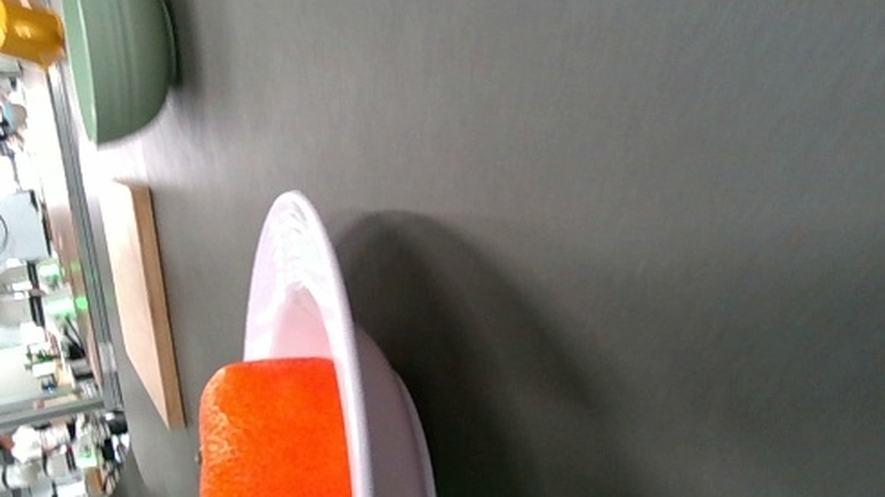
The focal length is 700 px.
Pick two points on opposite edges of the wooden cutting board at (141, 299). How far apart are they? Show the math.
True size: about 23.3 cm
Edges: (123, 184), (161, 416)
Size in the image = sqrt((161 - 123)^2 + (416 - 184)^2) = 235 px
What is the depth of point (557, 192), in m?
0.154
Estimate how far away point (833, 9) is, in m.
0.098
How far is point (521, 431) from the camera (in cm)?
18.1
